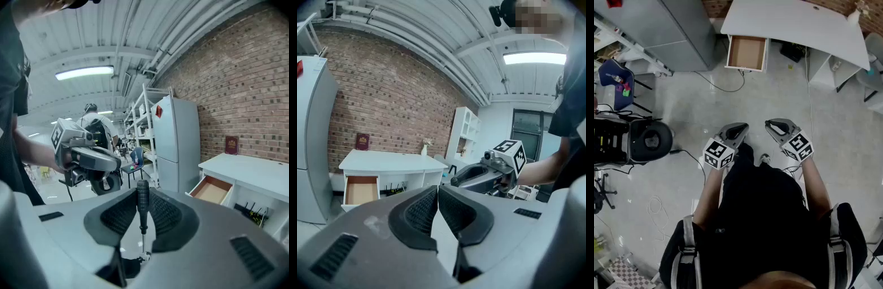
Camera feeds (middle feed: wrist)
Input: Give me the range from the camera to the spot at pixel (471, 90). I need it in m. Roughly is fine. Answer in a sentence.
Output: The camera sees the spot at pixel (471, 90) at a depth of 1.92 metres.
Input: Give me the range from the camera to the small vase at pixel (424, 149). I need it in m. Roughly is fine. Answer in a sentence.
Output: The camera sees the small vase at pixel (424, 149) at a depth of 1.46 metres.
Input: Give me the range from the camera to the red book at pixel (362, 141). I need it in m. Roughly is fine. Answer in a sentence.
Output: The camera sees the red book at pixel (362, 141) at a depth of 0.85 metres.
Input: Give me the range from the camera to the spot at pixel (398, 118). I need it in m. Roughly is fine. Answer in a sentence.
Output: The camera sees the spot at pixel (398, 118) at a depth of 1.17 metres.
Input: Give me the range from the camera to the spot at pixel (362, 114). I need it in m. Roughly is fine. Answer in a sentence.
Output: The camera sees the spot at pixel (362, 114) at a depth of 0.82 metres.
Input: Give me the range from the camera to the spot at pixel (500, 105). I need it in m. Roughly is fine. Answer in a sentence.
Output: The camera sees the spot at pixel (500, 105) at a depth of 2.25 metres.
